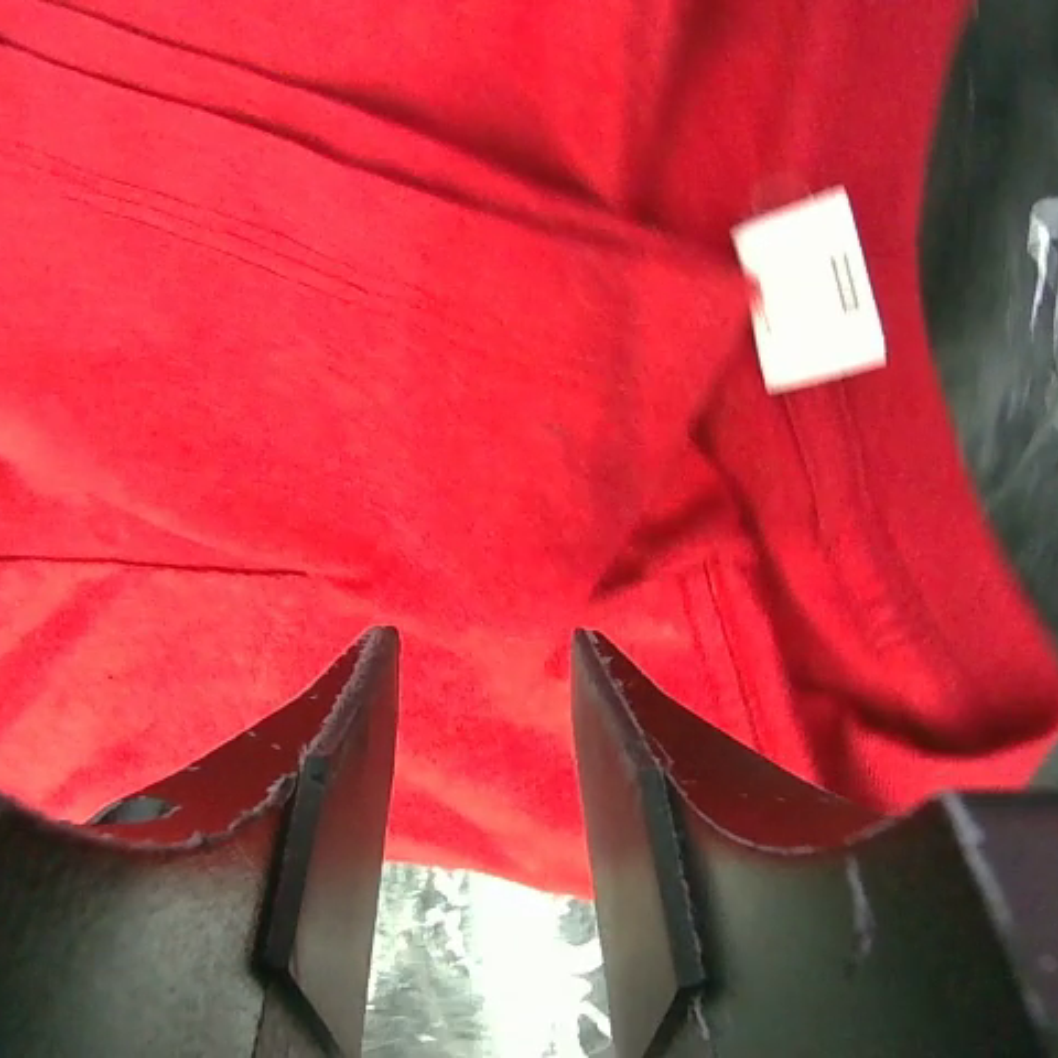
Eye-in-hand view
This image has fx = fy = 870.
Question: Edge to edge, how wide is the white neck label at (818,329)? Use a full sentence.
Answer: The true width of the white neck label at (818,329) is 1.8 cm.

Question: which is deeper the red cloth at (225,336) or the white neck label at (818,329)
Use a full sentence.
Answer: Of the red cloth at (225,336) and the white neck label at (818,329), the camera is farther from the red cloth.

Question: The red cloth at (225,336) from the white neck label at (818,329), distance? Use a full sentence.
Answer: distance from the red cloth at (225,336) to the white neck label at (818,329) is roughly 11.6 cm

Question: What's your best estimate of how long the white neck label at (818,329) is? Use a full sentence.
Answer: The object referred to as the white neck label at (818,329) is roughly 2.9 cm long.

